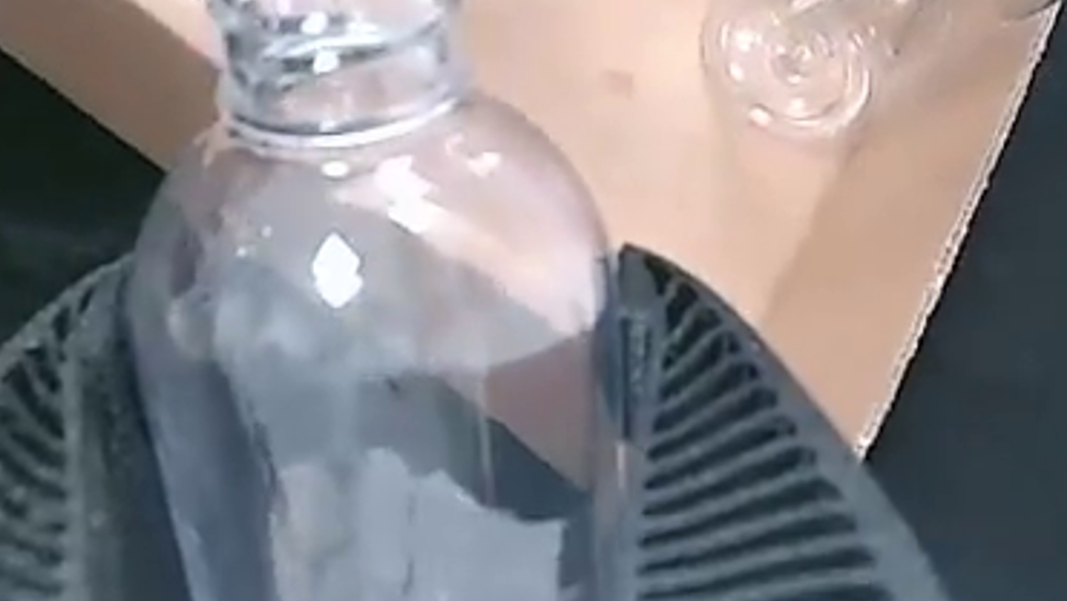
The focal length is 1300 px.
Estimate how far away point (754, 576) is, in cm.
9.1
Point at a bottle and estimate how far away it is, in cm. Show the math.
Location: (369, 297)
Opposite edges: (136, 370), (611, 370)
Size in the image = 611 - 136 = 475 px
True size ≈ 4.3 cm
Depth = focal length * true size / size in the image = 1300 * 4.3 / 475 = 11.8 cm
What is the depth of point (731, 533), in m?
0.094
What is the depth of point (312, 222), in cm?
11.0
